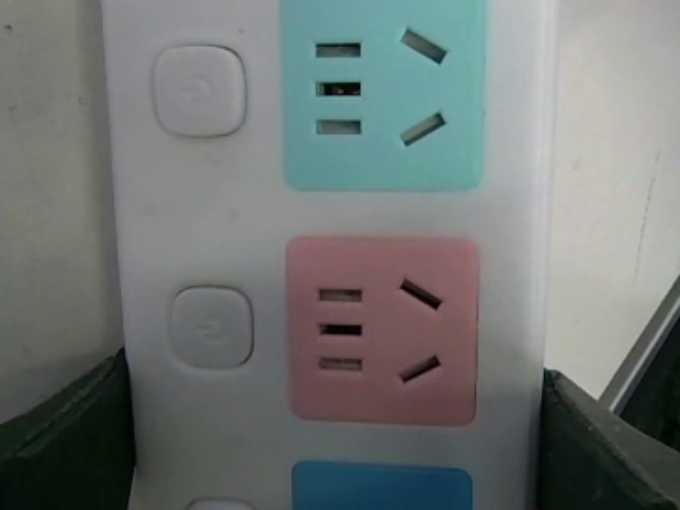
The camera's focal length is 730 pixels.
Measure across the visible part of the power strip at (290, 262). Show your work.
Physical span ≈ 7.3 cm
Opposite edges: (120, 262), (544, 262)
Span in the image = 544 - 120 = 424 px
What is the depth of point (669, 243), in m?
0.40
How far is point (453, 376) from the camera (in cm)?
12.4
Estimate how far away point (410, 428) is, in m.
0.13
